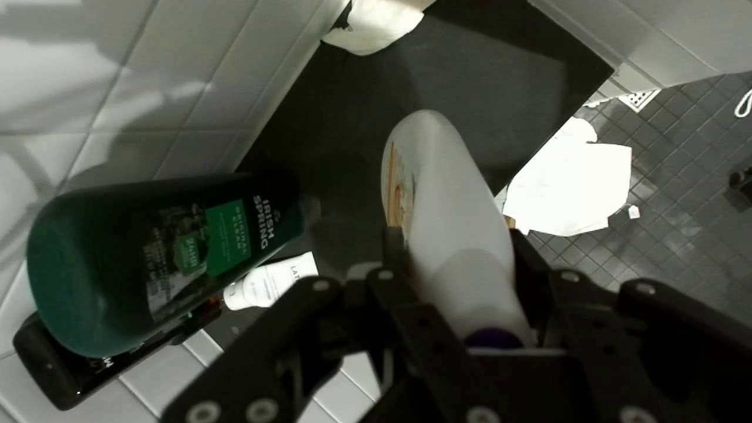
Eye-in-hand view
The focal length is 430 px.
Which is closer to the camera if you compare the black counter at column 470, row 70 and the green bottle at column 118, row 252?
=> the green bottle
What's the actual width across the green bottle at column 118, row 252?
=> 8.2 cm
Find the distance between the black counter at column 470, row 70 and the white tube at column 259, row 287.
=> 28.8 cm
Tell me how far into the scene the white tube at column 259, row 287 sits, measured from the camera.
=> 43.9 cm
How long is the green bottle at column 118, row 252?
=> 17.4 cm
